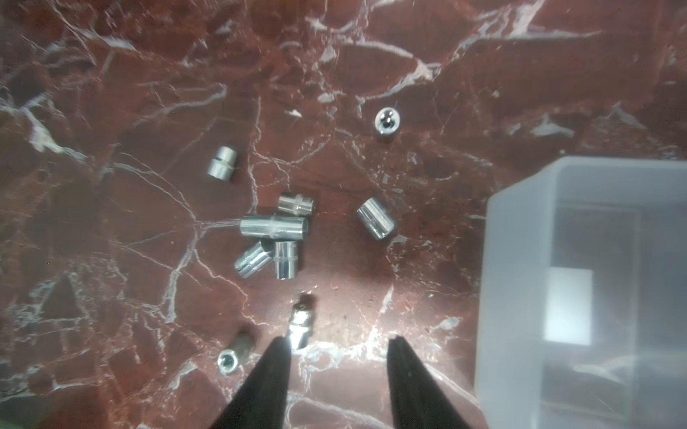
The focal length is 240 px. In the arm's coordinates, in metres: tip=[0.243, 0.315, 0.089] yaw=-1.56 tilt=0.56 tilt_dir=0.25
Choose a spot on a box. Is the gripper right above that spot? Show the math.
Box: at (513, 260)
Spot straight below the gripper: (355, 293)
Offset right in the picture ≈ 0.083 m
Offset up in the picture ≈ 0.030 m
Picture right, in the arm's axes = (cos(yaw), sin(yaw)) = (cos(-1.56), sin(-1.56)) = (0.011, -1.000)
Picture up, in the arm's axes = (-sin(yaw), cos(yaw)) = (1.000, 0.011)
Move = offset right · picture right + offset up · picture up = 0.083 · (0.011, -1.000) + 0.030 · (1.000, 0.011) = (0.031, -0.083) m
New position = tip + move = (0.243, 0.315) + (0.031, -0.083) = (0.274, 0.232) m
Length of the move = √(0.031² + (-0.083)²) = 0.089 m
Lined up (within 0.02 m)? 0.089 ≥ 0.02, so no
